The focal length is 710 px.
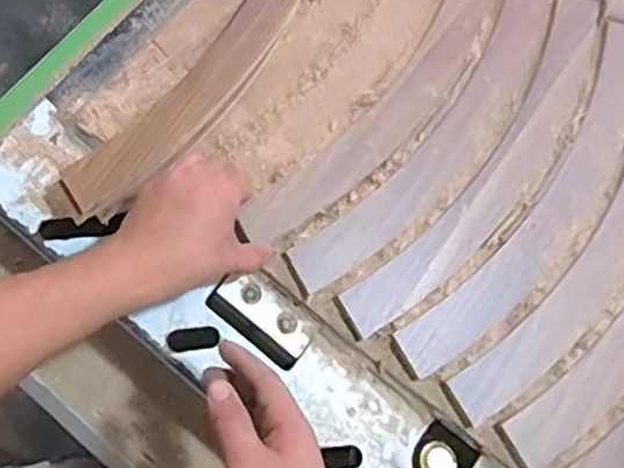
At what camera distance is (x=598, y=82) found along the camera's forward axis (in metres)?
0.768

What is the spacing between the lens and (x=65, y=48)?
32.07 inches

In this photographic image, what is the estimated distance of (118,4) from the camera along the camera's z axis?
82.9cm

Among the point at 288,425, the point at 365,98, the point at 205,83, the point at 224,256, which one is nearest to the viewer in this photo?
the point at 288,425

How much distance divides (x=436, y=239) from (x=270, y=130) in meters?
0.190

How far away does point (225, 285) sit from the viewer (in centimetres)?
67.5

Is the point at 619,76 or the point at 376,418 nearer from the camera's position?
the point at 376,418

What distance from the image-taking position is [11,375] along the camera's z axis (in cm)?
46.6

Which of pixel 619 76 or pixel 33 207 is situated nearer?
pixel 33 207

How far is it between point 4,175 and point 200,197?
23.1 cm

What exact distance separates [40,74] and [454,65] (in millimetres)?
473

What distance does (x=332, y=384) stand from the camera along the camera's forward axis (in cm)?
66.9

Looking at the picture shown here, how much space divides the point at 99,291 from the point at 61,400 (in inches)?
11.57

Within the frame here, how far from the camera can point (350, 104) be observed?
0.718 metres

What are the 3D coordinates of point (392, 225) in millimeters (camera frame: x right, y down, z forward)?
(73, -10, 690)

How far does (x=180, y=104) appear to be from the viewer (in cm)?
64.6

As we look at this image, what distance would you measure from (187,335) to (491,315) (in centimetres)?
27.8

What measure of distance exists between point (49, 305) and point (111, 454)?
0.326 m

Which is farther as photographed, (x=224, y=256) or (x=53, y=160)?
(x=53, y=160)

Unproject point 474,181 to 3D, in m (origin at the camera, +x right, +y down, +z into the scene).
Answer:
(0.155, -0.054, 0.718)

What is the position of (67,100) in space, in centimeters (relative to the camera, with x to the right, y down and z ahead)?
(-24.7, -13.3, 68.2)

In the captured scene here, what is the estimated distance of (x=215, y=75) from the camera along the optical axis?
2.157 ft

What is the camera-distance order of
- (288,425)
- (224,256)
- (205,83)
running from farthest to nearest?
(205,83) → (224,256) → (288,425)
